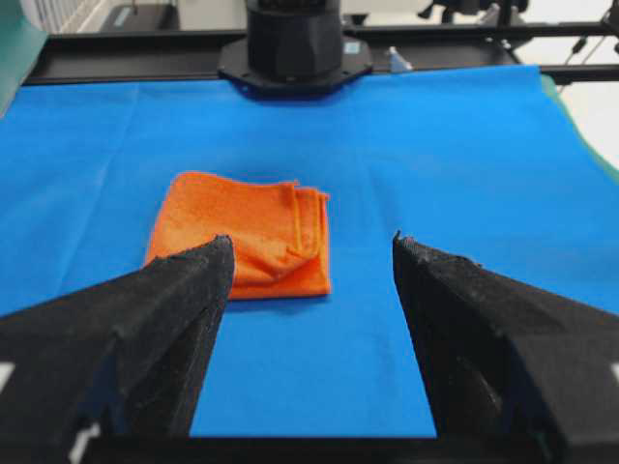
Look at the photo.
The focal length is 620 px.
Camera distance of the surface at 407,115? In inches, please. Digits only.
29.2
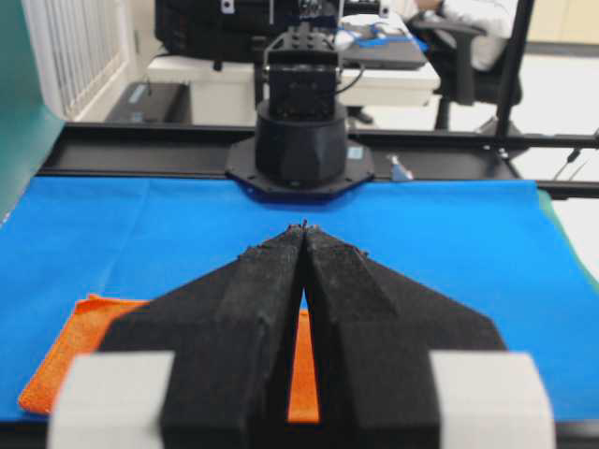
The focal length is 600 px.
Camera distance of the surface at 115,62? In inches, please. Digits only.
151.0
